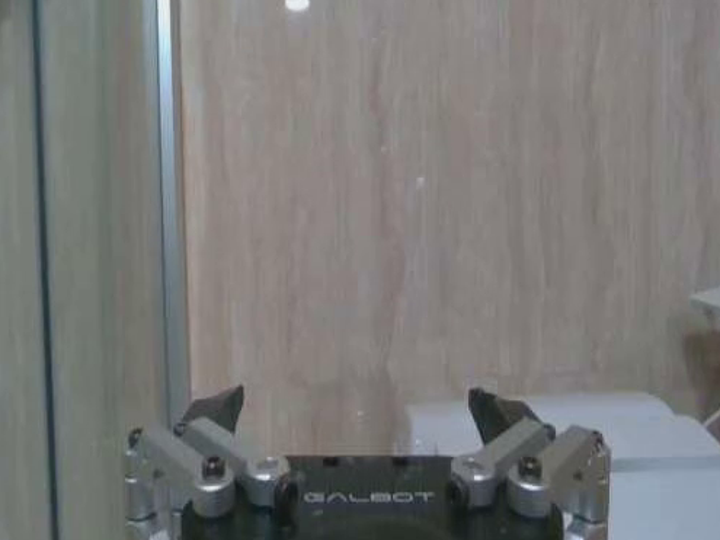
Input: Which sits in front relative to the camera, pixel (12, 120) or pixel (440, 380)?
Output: pixel (12, 120)
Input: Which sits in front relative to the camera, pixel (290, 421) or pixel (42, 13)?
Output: pixel (42, 13)
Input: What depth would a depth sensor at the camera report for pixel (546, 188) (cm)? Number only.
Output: 84.5
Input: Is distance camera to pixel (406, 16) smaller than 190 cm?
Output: yep
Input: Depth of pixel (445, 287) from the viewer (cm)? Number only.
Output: 83.1
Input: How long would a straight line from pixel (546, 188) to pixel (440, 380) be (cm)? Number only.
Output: 31.6
